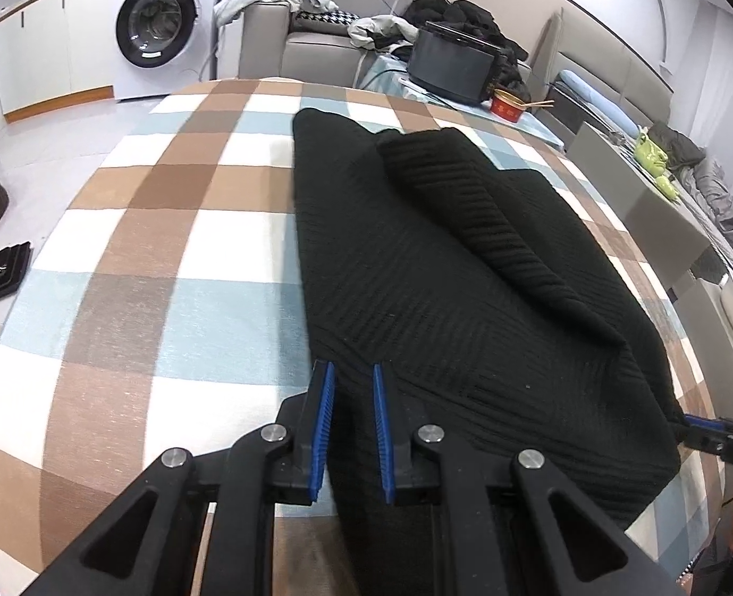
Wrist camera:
Which sits in front relative to the camera, pixel 572,414 or pixel 455,215? Format: JSON -> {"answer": "pixel 572,414"}
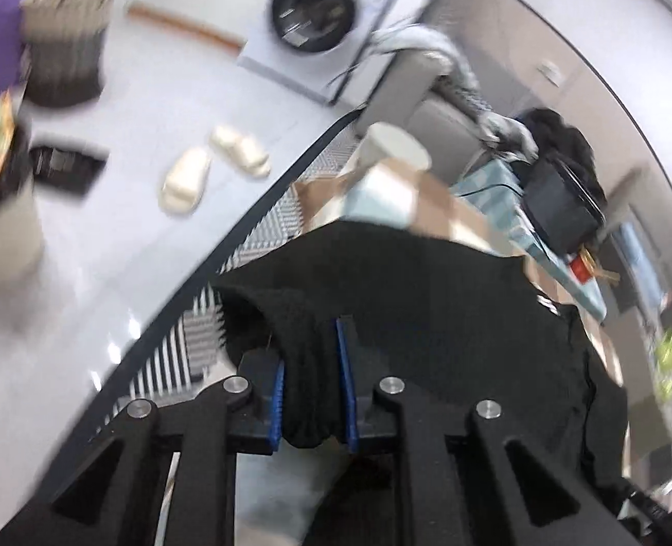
Which sits in front relative to the camera, pixel 464,139 or pixel 173,280? Format: JSON -> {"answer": "pixel 173,280"}
